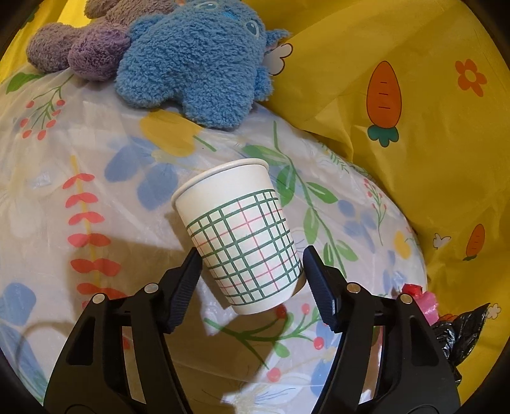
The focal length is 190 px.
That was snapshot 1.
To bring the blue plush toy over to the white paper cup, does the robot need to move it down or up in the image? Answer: down
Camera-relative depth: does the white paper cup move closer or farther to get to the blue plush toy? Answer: farther
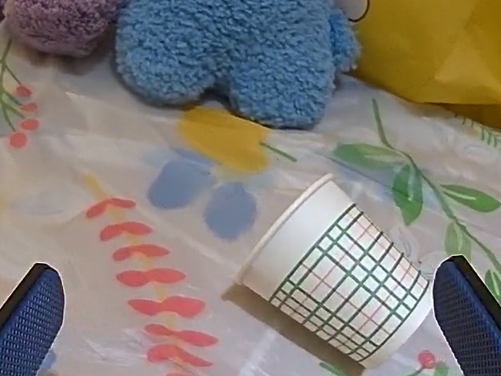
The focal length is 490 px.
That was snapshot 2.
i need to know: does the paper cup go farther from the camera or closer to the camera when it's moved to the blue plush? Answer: farther
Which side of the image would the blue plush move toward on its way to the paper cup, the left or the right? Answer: right
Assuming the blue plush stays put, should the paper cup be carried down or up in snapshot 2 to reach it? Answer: up
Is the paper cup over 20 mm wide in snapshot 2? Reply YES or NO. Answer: YES
